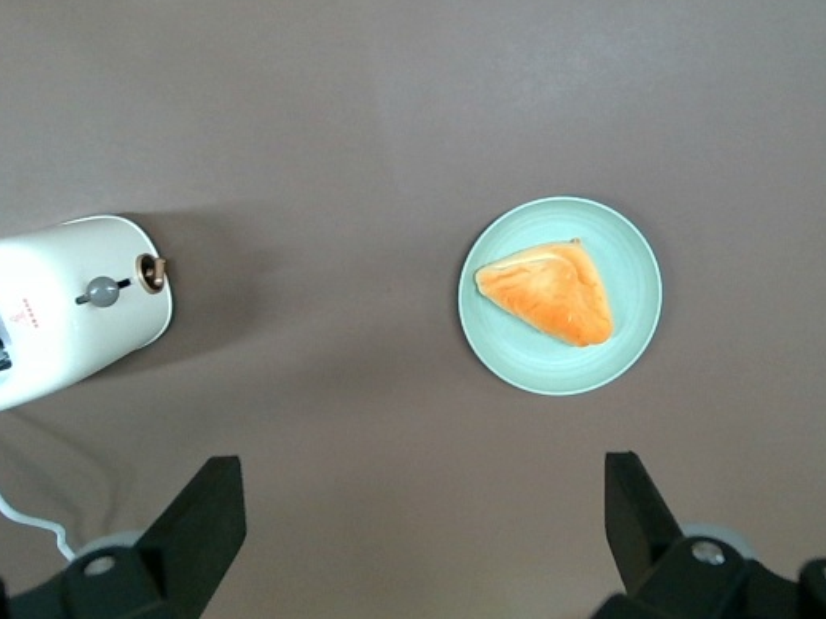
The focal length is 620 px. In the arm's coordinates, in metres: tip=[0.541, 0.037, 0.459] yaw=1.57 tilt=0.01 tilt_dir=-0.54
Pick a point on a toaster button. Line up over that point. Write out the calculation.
Toaster button: pixel (104, 293)
Going straight down, the gripper lands at: (464, 227)
Offset right in the image: about -0.277 m
Offset up in the image: about -0.026 m
Image right, in the arm's axes = (cos(yaw), sin(yaw)) = (cos(1.57), sin(1.57)) = (0.001, 1.000)
Image up, in the arm's axes = (-sin(yaw), cos(yaw)) = (-1.000, 0.001)
Move = offset right * image right + offset up * image up = -0.277 * (0.001, 1.000) + (-0.026) * (-1.000, 0.001) = (0.026, -0.277) m
Target = tip + move = (0.541, 0.037) + (0.026, -0.277) = (0.567, -0.240) m
Length of the move = sqrt(0.026^2 + (-0.277)^2) = 0.278 m
Already lined up (within 0.02 m)? 0.278 >= 0.02, so no
